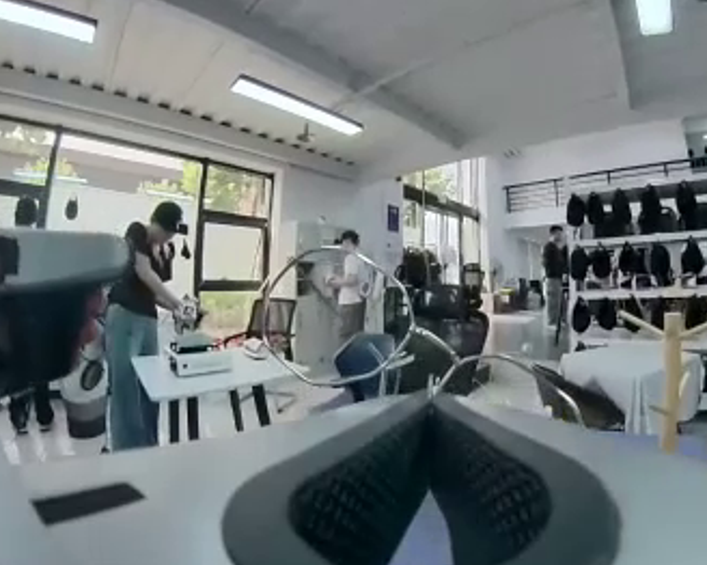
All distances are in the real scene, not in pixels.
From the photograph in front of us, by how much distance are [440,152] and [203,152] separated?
2954 mm

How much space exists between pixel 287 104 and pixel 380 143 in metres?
1.83

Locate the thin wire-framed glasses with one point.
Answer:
(333,324)

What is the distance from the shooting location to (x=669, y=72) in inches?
61.16

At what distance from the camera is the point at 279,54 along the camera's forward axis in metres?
2.01

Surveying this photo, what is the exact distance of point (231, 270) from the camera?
171.70 inches

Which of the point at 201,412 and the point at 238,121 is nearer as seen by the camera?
the point at 201,412

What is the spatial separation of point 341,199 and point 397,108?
7.355ft

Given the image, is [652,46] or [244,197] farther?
[244,197]

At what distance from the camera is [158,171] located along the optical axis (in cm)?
367.7

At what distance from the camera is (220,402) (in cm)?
333.1

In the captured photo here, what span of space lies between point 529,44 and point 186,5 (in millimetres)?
2363

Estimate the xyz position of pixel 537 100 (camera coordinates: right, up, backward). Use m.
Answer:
(1.718, 1.764, -2.486)

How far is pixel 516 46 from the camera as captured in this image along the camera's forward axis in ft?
5.99

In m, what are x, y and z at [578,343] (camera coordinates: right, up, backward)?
(1.788, -0.557, -2.230)

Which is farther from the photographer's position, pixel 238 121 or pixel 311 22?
pixel 238 121

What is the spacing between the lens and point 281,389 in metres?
3.66

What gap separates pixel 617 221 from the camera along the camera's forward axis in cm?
193.1
